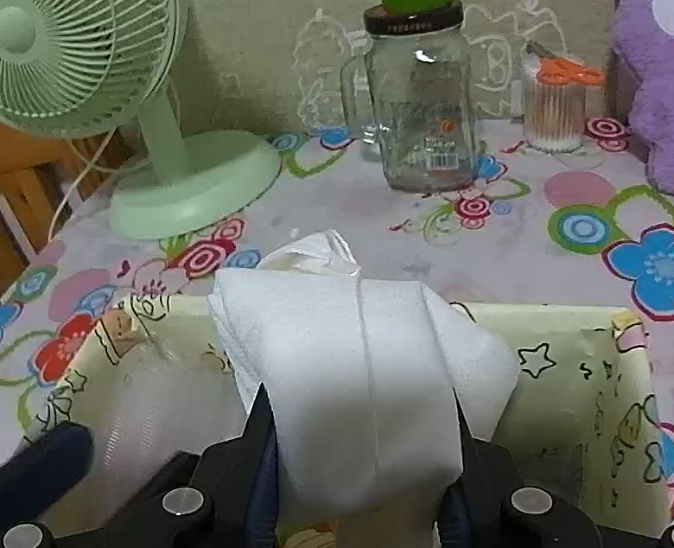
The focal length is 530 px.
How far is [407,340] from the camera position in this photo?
4.15 inches

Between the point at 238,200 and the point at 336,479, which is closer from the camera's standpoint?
the point at 336,479

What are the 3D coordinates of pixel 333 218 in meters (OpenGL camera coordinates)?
(-0.003, 0.042, -0.401)

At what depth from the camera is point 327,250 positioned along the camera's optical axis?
13.5 centimetres

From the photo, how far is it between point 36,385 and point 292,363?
0.293 m

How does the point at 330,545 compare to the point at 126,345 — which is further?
the point at 126,345

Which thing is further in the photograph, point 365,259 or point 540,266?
point 365,259

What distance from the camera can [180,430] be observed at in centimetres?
19.4

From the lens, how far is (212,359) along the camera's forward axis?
0.660ft

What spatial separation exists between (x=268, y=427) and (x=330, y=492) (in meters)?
0.017

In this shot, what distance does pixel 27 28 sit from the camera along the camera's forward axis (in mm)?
274

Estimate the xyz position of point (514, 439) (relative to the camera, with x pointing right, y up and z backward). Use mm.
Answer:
(67, -63, -187)

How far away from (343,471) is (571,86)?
0.379 metres

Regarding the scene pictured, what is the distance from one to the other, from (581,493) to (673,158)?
283 mm

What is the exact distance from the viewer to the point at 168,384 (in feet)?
0.669

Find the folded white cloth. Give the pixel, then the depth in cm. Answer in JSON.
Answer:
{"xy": [359, 366], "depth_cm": 10.0}

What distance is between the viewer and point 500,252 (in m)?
0.331

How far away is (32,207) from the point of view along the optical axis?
65.6cm
